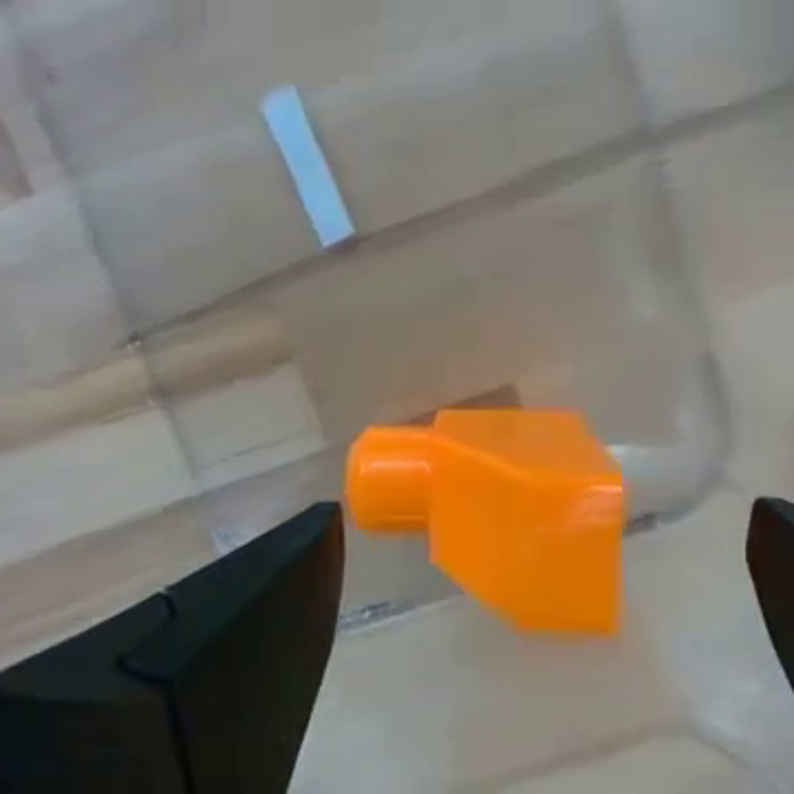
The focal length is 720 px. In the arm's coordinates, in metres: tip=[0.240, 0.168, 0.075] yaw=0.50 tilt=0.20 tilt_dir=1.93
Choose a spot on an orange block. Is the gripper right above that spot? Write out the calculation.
Orange block: pixel (497, 481)
Spot straight below the gripper: (544, 506)
Offset right in the picture ≈ -0.008 m
Offset up in the picture ≈ 0.002 m
Picture right, in the arm's axes = (cos(yaw), sin(yaw)) = (cos(0.50), sin(0.50)) = (0.878, 0.479)
Picture up, in the arm's axes = (-sin(yaw), cos(yaw)) = (-0.479, 0.878)
Move = offset right × picture right + offset up × picture up = -0.008 × (0.878, 0.479) + 0.002 × (-0.479, 0.878) = (-0.008, -0.002) m
Goal = tip + move = (0.240, 0.168) + (-0.008, -0.002) = (0.232, 0.166) m
Length of the move = √((-0.008)² + (-0.002)²) = 0.008 m
Lined up (within 0.02 m)? 0.008 < 0.02, so yes
